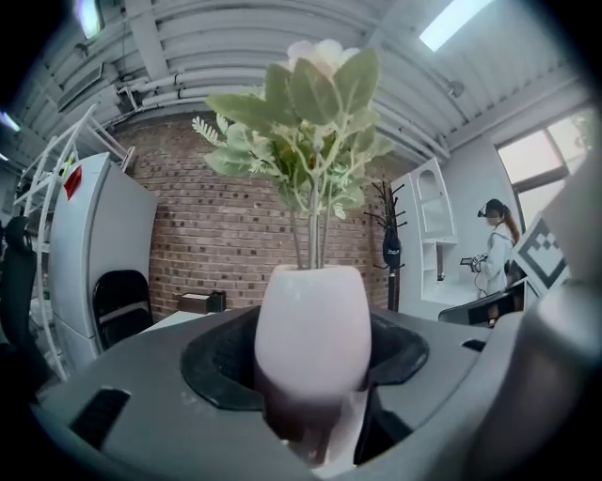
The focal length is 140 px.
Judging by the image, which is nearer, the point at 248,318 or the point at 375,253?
the point at 248,318

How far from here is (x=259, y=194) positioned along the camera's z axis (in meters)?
1.03

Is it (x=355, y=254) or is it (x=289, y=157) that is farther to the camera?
(x=355, y=254)

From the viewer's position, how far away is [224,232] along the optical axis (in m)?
0.93

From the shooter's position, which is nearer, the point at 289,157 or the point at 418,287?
the point at 289,157

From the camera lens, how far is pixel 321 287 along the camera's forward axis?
0.214ft

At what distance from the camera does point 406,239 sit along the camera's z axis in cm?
114.6

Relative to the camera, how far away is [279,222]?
1.04 m

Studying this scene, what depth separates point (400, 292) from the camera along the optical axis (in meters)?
1.17

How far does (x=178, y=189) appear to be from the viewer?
2.838ft

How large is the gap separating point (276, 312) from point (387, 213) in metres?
1.22

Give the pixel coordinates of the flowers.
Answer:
[306, 122]

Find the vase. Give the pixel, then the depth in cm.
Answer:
(311,323), 5.8 cm

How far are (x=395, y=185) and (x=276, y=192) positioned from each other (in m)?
1.20

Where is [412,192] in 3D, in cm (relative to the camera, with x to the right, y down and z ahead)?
(99.7, -43.1, 107.7)

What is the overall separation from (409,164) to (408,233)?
4.132 feet

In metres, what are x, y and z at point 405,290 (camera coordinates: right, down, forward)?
(0.950, 0.480, 1.108)

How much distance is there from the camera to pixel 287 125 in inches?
2.56

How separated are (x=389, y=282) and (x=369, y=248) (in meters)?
0.36
